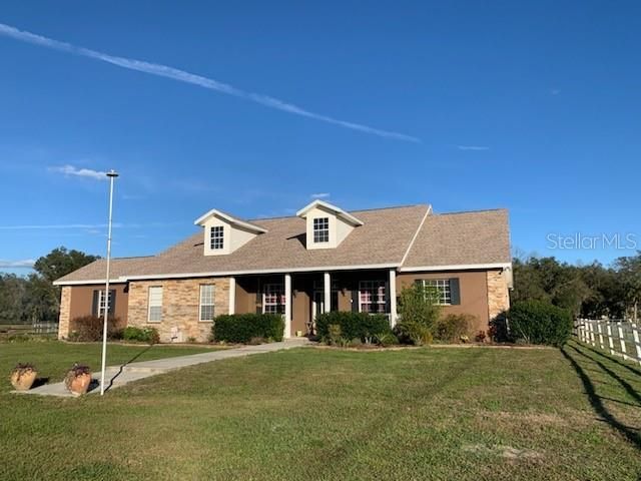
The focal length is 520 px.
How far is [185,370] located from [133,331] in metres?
12.3

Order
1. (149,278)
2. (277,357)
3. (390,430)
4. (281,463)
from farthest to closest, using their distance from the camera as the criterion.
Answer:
(149,278) > (277,357) > (390,430) > (281,463)

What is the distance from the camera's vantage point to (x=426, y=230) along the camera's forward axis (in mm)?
23953

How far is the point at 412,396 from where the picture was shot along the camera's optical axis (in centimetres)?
891

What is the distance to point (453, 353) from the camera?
15891 mm

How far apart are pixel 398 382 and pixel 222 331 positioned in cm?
1250

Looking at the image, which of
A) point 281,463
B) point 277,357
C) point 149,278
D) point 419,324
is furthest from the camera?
point 149,278

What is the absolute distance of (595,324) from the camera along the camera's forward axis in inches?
807

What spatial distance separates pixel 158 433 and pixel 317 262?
48.7 ft

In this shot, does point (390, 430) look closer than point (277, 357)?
Yes

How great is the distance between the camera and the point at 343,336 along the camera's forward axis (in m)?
19.0

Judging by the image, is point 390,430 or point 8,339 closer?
point 390,430

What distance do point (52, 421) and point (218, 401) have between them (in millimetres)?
2477

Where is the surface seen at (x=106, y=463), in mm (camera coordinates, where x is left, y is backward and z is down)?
(2287, -5594, 2383)

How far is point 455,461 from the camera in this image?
5402 millimetres

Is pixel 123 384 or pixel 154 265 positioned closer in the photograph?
pixel 123 384

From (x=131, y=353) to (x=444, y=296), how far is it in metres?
11.7

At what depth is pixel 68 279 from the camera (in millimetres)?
28562

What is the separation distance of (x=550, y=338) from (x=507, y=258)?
126 inches

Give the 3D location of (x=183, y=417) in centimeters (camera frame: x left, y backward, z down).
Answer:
(200, -766, 259)

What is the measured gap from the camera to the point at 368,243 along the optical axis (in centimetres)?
2256

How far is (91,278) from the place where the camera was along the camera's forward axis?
91.1ft

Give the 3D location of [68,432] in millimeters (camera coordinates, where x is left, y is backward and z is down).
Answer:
(3343, -6941, 2545)
